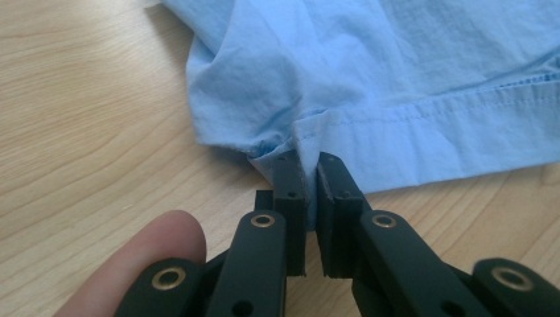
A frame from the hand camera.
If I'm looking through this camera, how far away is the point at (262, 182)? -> Approximately 4.1 inches.
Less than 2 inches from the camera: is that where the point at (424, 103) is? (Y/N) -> N.
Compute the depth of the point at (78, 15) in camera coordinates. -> Somewhere near 6.4 inches.
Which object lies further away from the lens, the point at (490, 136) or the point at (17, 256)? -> The point at (490, 136) is the more distant one.
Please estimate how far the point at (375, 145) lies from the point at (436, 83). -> Roughly 2.2 inches.
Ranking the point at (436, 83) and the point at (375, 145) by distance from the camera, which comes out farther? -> That's the point at (436, 83).
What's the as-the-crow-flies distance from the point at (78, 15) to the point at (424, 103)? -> Approximately 7.6 inches.
